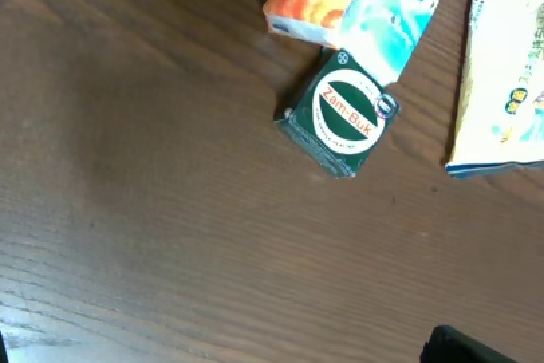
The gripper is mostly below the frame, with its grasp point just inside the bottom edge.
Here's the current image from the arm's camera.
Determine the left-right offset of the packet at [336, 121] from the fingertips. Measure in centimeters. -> Close to 8.3 centimetres right.
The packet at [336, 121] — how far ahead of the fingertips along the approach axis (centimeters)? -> I'd say 20.7 centimetres.
